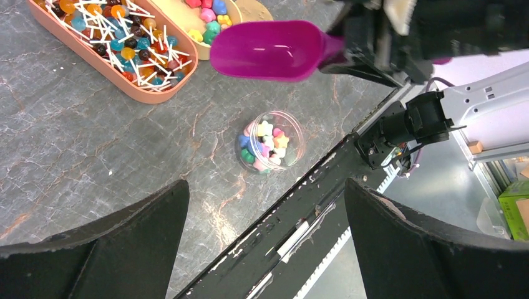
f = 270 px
Along the approach direction, how far must the gripper still advance to reach the jar seen at (271, 140), in millimeters? Use a full sentence.
The fingertips would draw level with the jar seen at (271, 140) after a forward move of 187 mm.
For this frame, decide whether the end effector is aligned with the magenta scoop seen at (274, 50) to within 40 mm. True or false?
True
How far sideways must you move the gripper to be aligned with the jar seen at (271, 140), in millimeters? Use a full sentence.
The off-center distance of the jar seen at (271, 140) from the gripper centerline is 7 mm to the right.
Distance the end effector must still advance to draw level with the tan oval tray seen at (148, 96), in millimeters? Use a full sentence.
Along the gripper's pointing direction, the tan oval tray seen at (148, 96) lies ahead of the fingertips by 169 mm.
Relative to the gripper, is the tan oval tray seen at (148, 96) on the left? True or false?
True
